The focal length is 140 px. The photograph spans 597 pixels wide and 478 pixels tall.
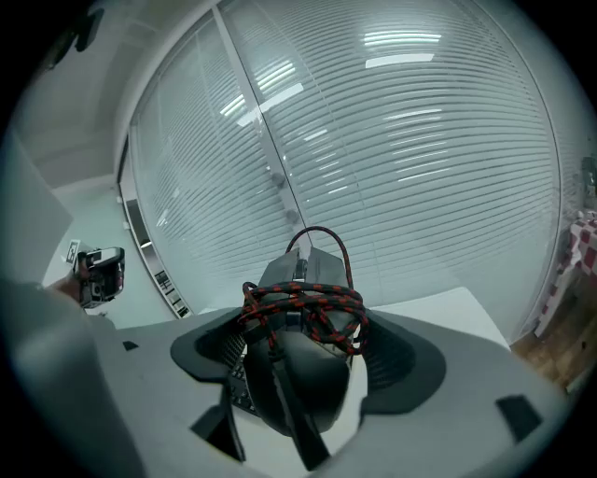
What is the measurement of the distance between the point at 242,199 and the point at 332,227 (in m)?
0.317

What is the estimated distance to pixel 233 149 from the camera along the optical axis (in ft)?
1.331

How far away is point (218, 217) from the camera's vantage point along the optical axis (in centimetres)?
51.7

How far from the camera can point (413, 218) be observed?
1.037 ft

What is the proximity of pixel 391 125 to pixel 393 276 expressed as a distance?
1.395 feet

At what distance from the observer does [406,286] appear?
373 mm

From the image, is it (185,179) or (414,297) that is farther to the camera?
(185,179)

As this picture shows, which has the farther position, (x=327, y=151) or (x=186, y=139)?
(x=186, y=139)

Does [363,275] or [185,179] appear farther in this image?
[185,179]

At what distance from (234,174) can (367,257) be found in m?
0.509

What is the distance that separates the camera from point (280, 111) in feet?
1.041

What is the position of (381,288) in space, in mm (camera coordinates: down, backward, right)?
(166, -403, 265)

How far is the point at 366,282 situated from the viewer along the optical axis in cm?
41.4

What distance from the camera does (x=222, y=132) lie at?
39.6 centimetres

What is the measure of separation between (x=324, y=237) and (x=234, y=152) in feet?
1.335

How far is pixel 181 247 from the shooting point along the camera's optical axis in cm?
67.3

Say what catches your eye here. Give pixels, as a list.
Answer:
- mouse (307, 372)

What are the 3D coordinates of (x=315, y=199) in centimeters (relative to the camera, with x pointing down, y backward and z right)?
(-10.4, -37.2, 4.5)
